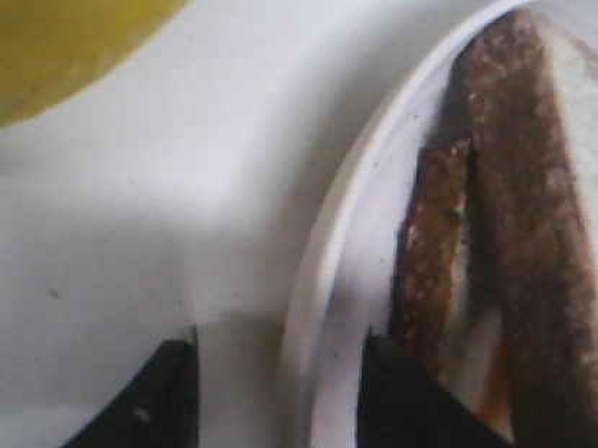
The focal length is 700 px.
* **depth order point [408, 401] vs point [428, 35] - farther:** point [428, 35]
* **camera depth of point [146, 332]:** 13.0 cm
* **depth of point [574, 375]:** 12.4 cm
